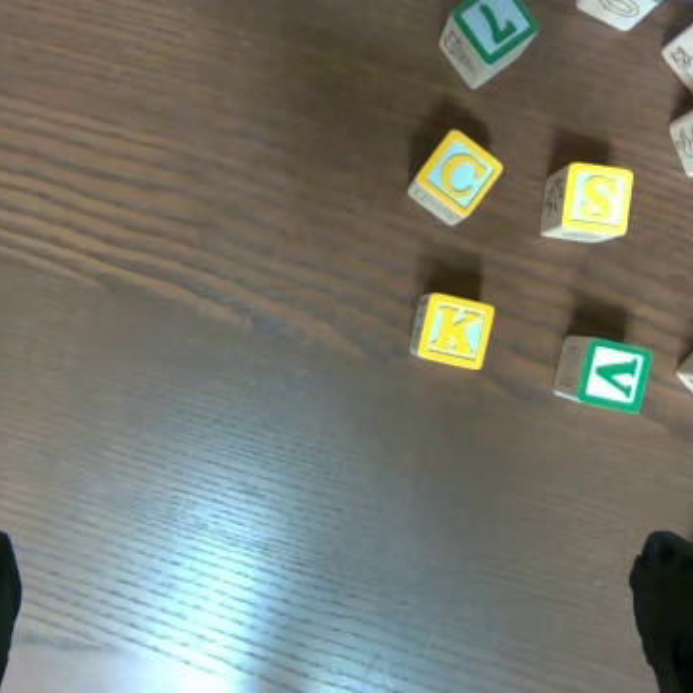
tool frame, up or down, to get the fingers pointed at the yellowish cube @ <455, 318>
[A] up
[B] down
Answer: [B] down
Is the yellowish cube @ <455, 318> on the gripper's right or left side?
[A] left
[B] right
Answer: [B] right
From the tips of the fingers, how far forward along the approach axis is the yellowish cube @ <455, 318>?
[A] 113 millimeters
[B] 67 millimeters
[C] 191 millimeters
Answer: [C] 191 millimeters
